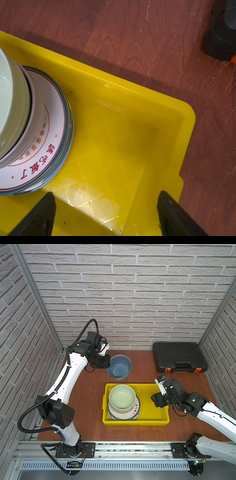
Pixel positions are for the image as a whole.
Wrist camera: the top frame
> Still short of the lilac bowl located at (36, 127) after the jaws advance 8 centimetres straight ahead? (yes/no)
yes
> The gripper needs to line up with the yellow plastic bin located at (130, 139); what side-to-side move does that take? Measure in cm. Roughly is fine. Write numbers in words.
five centimetres right
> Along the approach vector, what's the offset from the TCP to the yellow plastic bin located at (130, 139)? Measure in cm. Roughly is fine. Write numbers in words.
fifteen centimetres
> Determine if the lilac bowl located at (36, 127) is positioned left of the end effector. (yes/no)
yes
